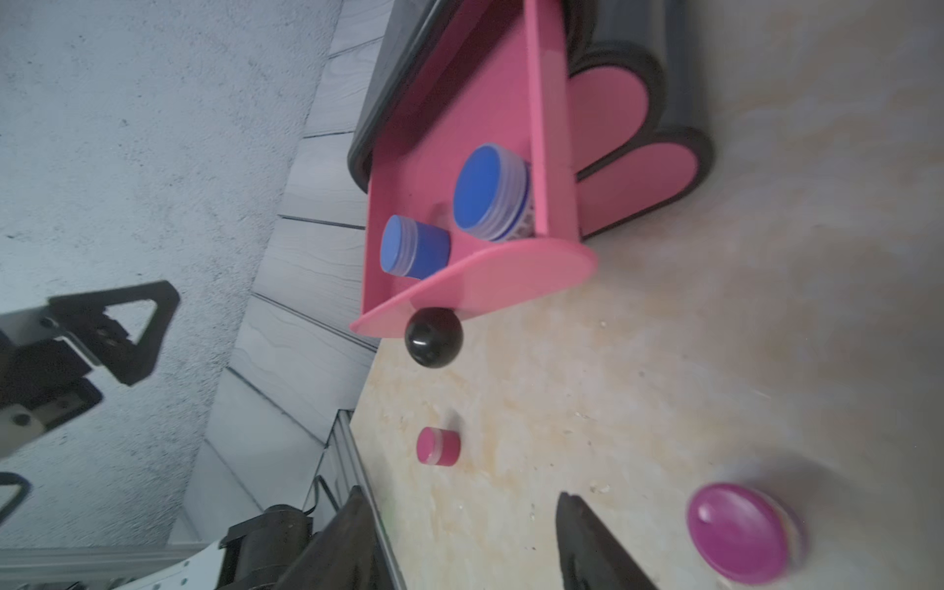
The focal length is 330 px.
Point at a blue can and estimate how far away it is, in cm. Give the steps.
Location: (418, 244)
Edges: (381, 241), (449, 256)
Size in the image = √((449 − 381)² + (256 − 241)²) = 70 px
True size ≈ 3.9 cm
Distance from the camera = focal length × true size / size in the image = 330 × 3.9 / 70 = 18.4 cm
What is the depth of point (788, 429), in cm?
14.8
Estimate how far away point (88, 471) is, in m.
0.524
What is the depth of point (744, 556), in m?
0.123
